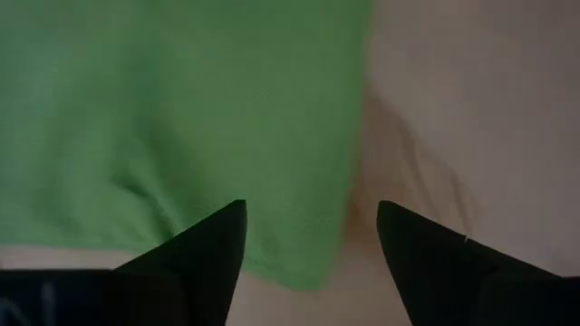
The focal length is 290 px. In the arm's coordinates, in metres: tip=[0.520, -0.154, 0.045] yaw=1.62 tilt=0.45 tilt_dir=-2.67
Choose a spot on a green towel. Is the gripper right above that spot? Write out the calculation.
Green towel: at (179, 100)
Spot straight below the gripper: (328, 208)
Offset right in the image ≈ -0.078 m
Offset up in the image ≈ 0.057 m
Image right, in the arm's axes = (cos(yaw), sin(yaw)) = (cos(1.62), sin(1.62)) = (-0.049, 0.999)
Image up, in the arm's axes = (-sin(yaw), cos(yaw)) = (-0.999, -0.049)
Move = offset right * image right + offset up * image up = -0.078 * (-0.049, 0.999) + 0.057 * (-0.999, -0.049) = (-0.053, -0.081) m
Goal = tip + move = (0.520, -0.154) + (-0.053, -0.081) = (0.467, -0.235) m
Length of the move = sqrt((-0.053)^2 + (-0.081)^2) = 0.097 m
Lined up (within 0.02 m)? 0.097 >= 0.02, so no
